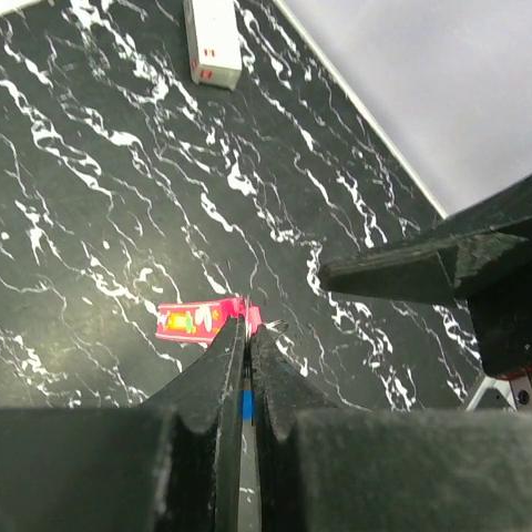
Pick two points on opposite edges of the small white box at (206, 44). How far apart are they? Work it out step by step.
Actual size ≈ 6.0 cm
Endpoints: (189, 47), (238, 41)
Apparent size = √((238 - 189)² + (47 - 41)²) = 49 px
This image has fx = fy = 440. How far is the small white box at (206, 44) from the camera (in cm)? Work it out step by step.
Distance = focal length · actual size / apparent size = 440 · 6.0 / 49 = 53.9 cm
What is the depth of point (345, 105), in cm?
61.9
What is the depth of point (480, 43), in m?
0.52
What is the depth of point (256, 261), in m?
0.50
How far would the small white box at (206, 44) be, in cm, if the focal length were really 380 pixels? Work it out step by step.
Distance = focal length · actual size / apparent size = 380 · 6.0 / 49 = 46.5 cm
